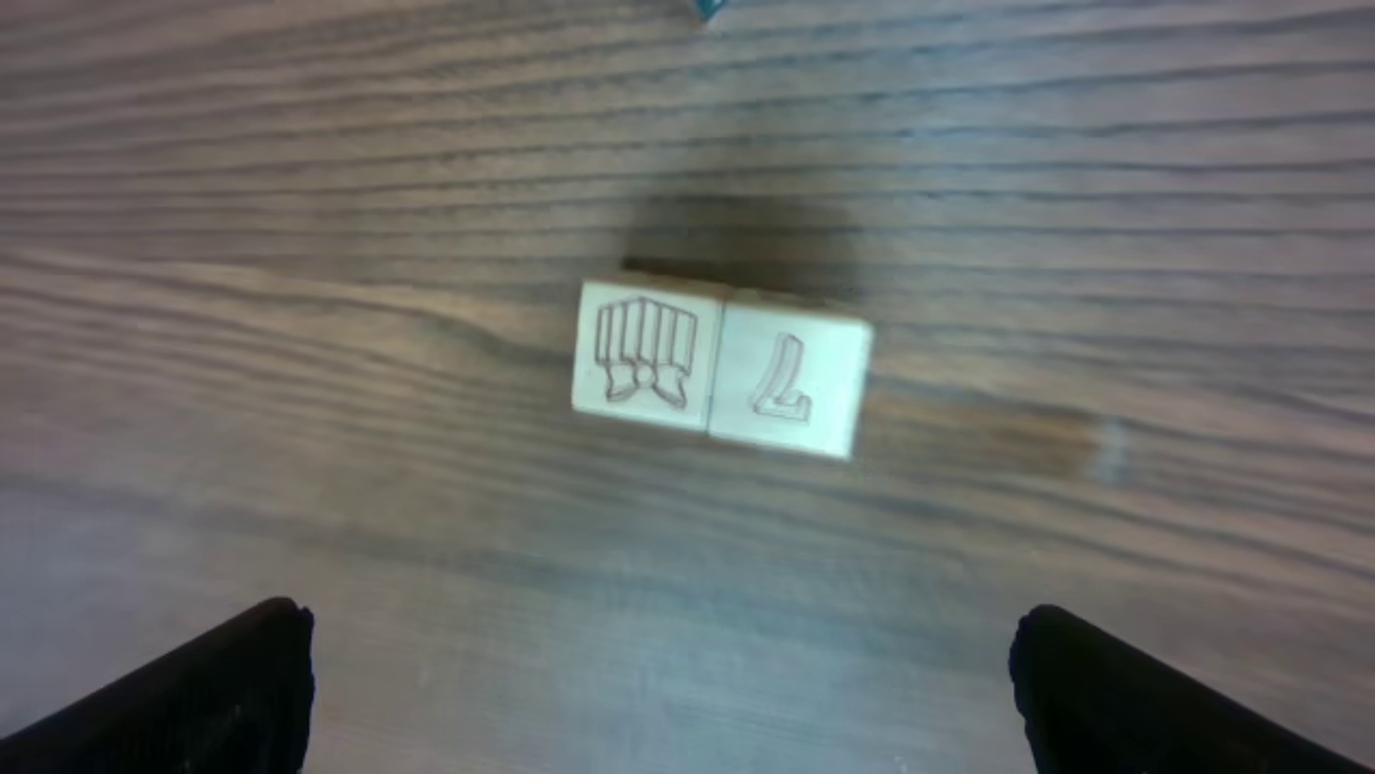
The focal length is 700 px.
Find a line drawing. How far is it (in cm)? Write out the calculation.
Location: (647, 330)
Endpoints: (596, 345), (692, 357)
Size in the image = sqrt((692 - 596)^2 + (357 - 345)^2) = 97 px
Physical size ≈ 2.1 cm
Distance from the camera = focal length * physical size / size in the image = 700 * 2.1 / 97 = 15.2 cm
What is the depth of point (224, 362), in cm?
20.1
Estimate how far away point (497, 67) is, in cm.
17.0
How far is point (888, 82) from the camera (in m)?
0.156
